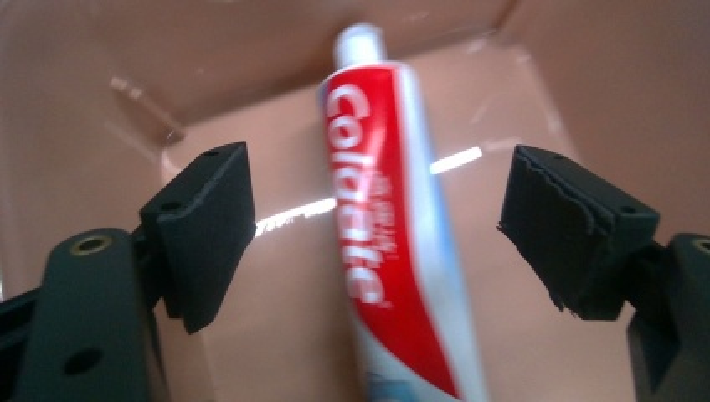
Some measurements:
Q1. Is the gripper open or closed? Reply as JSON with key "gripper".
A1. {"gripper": "open"}

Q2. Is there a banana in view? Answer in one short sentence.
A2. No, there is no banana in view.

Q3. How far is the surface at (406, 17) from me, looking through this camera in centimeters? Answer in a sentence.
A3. The surface at (406, 17) sits about 15.1 centimetres away.

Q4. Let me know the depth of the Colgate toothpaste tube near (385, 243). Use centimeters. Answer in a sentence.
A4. That's 11.2 centimetres.

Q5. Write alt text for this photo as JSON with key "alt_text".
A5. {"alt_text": "A red and white Colgate tube with a white cap in a tan bin, between two black gripper fingers"}

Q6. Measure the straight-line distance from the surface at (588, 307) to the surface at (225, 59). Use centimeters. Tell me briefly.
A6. Close to 14.7 centimetres.

